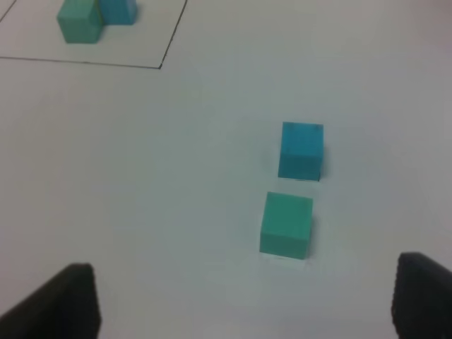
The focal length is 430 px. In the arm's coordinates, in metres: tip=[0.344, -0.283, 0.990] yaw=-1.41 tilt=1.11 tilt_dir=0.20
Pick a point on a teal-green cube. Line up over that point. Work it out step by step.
Teal-green cube: at (287, 215)
Going straight down, the gripper lands: below the image
Gap right in the image ≈ 0.043 m
Gap up in the image ≈ 0.153 m
Image right, in the arm's axes = (cos(yaw), sin(yaw)) = (cos(-1.41), sin(-1.41)) = (0.160, -0.987)
Image up, in the arm's axes = (-sin(yaw), cos(yaw)) = (0.987, 0.160)
Move = gap right · image right + gap up · image up = 0.043 · (0.160, -0.987) + 0.153 · (0.987, 0.160) = (0.158, -0.018) m
Target = tip + move = (0.344, -0.283) + (0.158, -0.018) = (0.502, -0.301) m
Distance to move = √(0.158² + (-0.018)²) = 0.159 m
Lined up before the move (within 0.02 m)? 0.159 ≥ 0.02, so no
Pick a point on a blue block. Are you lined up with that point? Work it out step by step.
Blue block: at (301, 144)
Going straight down, the gripper lands: below the image
Gap right in the image ≈ 0.064 m
Gap up in the image ≈ 0.229 m
Image right, in the arm's axes = (cos(yaw), sin(yaw)) = (cos(-1.41), sin(-1.41)) = (0.160, -0.987)
Image up, in the arm's axes = (-sin(yaw), cos(yaw)) = (0.987, 0.160)
Move = gap right · image right + gap up · image up = 0.064 · (0.160, -0.987) + 0.229 · (0.987, 0.160) = (0.236, -0.027) m
Target = tip + move = (0.344, -0.283) + (0.236, -0.027) = (0.580, -0.310) m
Distance to move = √(0.236² + (-0.027)²) = 0.238 m
Lined up (within 0.02 m)? 0.238 ≥ 0.02, so no
